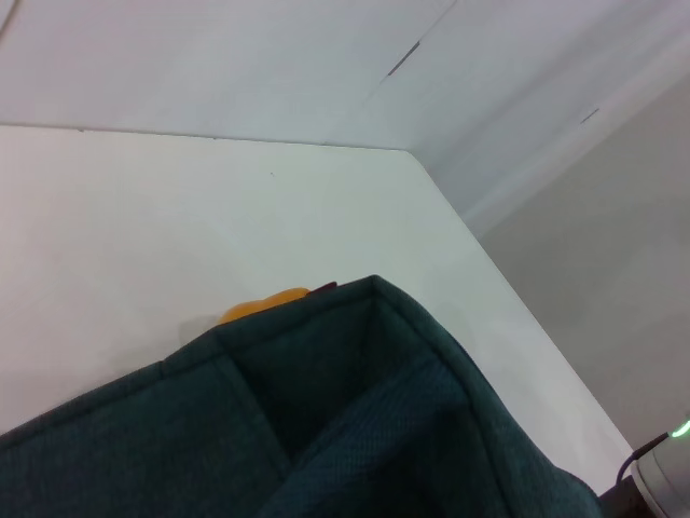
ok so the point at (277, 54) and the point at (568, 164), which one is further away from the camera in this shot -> the point at (568, 164)
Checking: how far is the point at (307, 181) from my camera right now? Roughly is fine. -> 65 centimeters
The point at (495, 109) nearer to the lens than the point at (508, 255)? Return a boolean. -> true
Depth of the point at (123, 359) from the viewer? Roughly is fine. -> 38 centimeters
